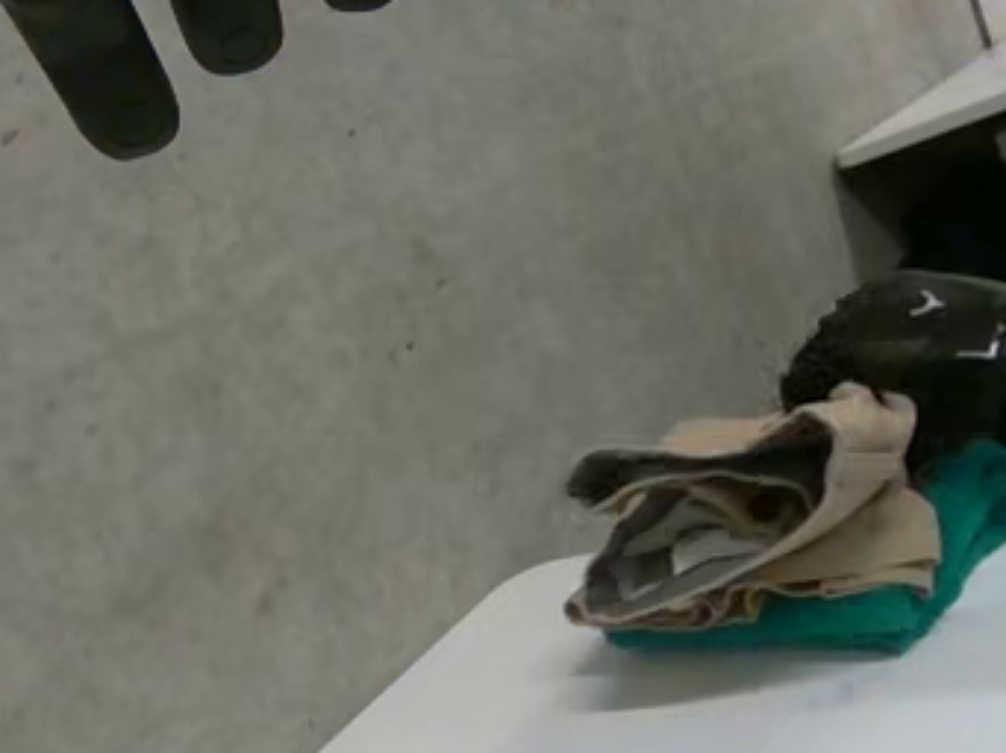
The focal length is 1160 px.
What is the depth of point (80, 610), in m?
0.678
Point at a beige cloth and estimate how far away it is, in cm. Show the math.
Pixel: (789, 504)
Endpoints: (608, 536), (907, 484)
Size in pixels = sqrt((907 - 608)^2 + (536 - 484)^2) = 303 px
Actual size ≈ 16.1 cm
Distance = focal length * actual size / size in pixels = 1160 * 16.1 / 303 = 61.6 cm
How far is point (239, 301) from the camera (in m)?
0.816
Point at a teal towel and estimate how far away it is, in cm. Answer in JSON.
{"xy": [978, 489], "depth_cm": 63.5}
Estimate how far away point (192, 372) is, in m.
0.773
